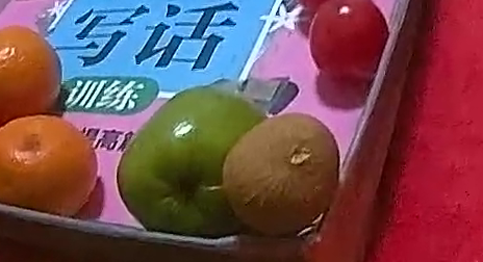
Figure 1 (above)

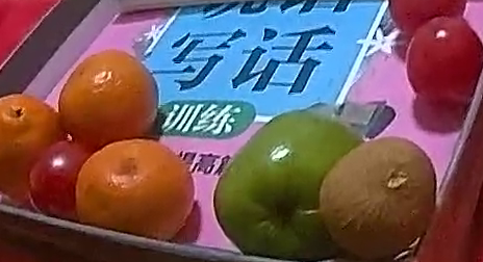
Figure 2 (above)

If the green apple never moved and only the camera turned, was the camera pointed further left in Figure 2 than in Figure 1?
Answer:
Yes
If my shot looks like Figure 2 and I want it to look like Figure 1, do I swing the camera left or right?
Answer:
Right
